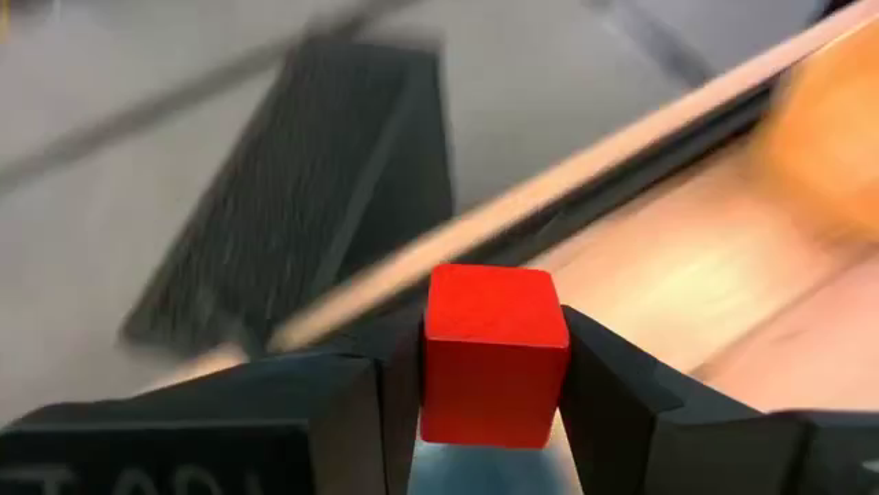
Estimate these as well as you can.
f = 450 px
Question: How far are the pincers' tips from the red block at pixel x=496, y=330, in m? Round it.
Answer: Approximately 0.02 m.

